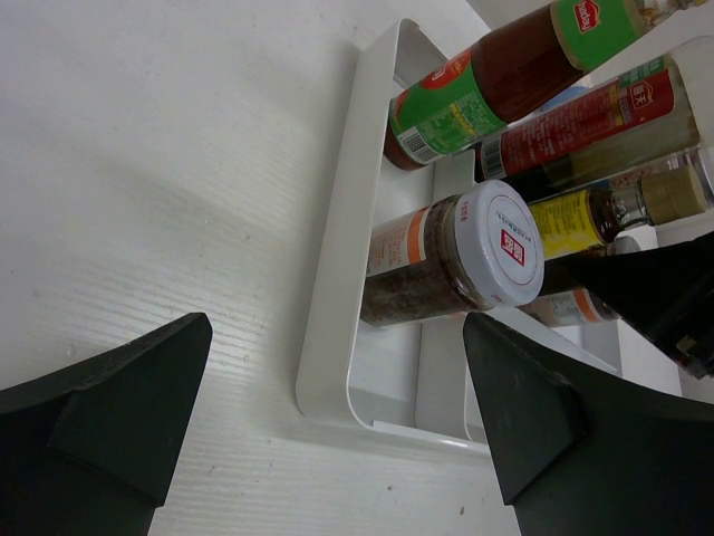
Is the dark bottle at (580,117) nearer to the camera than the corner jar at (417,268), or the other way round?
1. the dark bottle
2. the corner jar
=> 2
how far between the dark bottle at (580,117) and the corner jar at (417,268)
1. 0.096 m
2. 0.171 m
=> 2
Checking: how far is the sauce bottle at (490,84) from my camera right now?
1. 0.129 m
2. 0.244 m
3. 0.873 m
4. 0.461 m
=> 2
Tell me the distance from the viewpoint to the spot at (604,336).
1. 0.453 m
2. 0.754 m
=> 1
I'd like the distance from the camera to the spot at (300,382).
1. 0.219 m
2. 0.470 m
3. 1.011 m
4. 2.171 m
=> 1
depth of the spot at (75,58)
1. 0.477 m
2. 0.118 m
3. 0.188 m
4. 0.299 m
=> 3
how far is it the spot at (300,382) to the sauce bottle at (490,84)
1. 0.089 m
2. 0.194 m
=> 2
